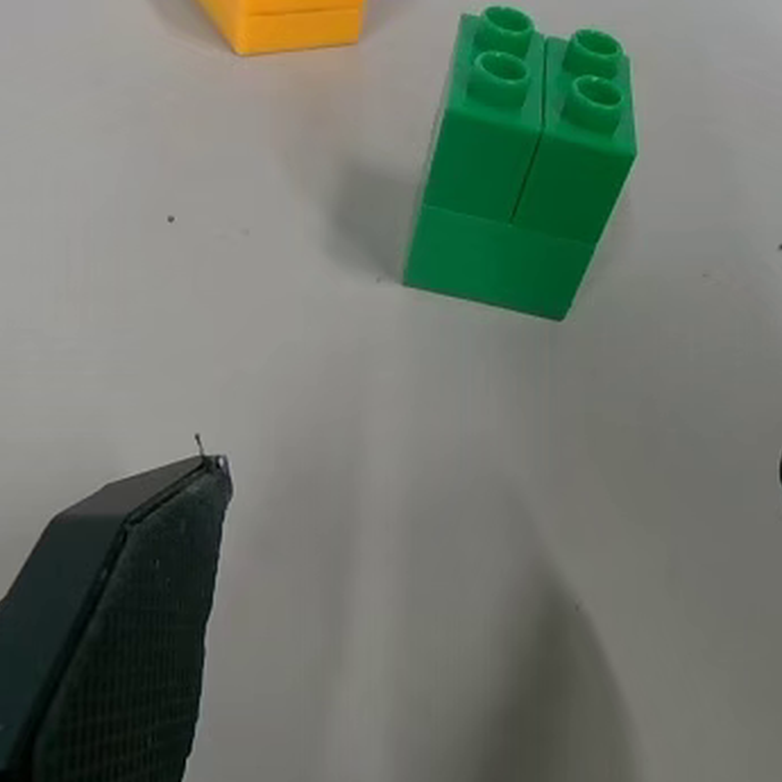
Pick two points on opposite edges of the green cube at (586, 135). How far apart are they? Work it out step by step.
True span ≈ 1.5 cm
Edge pixels: (541, 127), (635, 144)
Span in the image = √((635 - 541)² + (144 - 127)²) = 96 px
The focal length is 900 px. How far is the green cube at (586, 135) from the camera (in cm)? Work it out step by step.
Depth = focal length × true span / span in the image = 900 × 1.5 / 96 = 14.1 cm
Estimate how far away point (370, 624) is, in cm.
11.8
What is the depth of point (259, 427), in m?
0.134
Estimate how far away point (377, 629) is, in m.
0.118
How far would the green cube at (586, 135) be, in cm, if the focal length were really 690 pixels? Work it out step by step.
Depth = focal length × true span / span in the image = 690 × 1.5 / 96 = 10.8 cm
